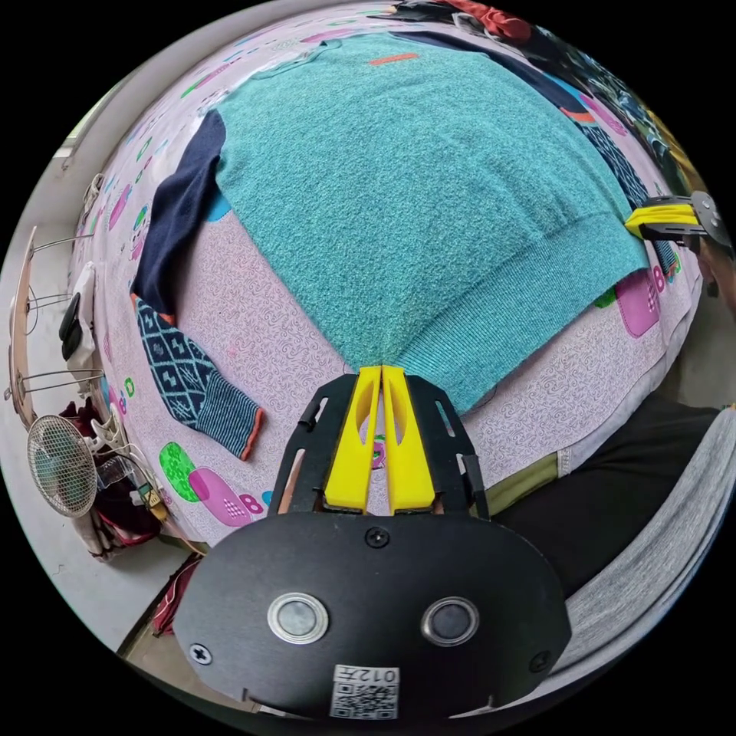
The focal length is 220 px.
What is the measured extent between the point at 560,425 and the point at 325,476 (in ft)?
0.80

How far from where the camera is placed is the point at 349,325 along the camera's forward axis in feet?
0.61

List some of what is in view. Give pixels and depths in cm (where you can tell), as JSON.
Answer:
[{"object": "small fan", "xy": [60, 463]}, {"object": "wire rack", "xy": [31, 307]}, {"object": "teal sweater", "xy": [428, 176]}, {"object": "pink bed sheet", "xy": [253, 322], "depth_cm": 21.2}]

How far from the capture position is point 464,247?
151mm

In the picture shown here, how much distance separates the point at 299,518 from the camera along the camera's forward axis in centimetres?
5.0

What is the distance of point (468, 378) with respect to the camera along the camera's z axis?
0.18 meters

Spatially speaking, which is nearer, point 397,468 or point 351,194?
point 397,468

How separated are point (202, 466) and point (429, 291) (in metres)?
0.44

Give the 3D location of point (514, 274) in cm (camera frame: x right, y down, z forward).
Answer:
(12.1, -8.4, 14.9)

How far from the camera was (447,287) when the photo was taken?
0.16 metres

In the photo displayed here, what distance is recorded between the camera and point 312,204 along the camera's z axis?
0.536 feet

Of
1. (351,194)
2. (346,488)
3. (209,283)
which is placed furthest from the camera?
(209,283)

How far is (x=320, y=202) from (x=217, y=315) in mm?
176

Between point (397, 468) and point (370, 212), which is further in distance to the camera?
point (370, 212)

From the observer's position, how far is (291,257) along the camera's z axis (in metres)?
0.18

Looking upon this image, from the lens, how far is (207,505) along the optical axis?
0.32 meters

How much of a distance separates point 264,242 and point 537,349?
0.933 feet

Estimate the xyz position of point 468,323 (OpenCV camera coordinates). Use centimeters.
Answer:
(8.1, -4.2, 16.7)
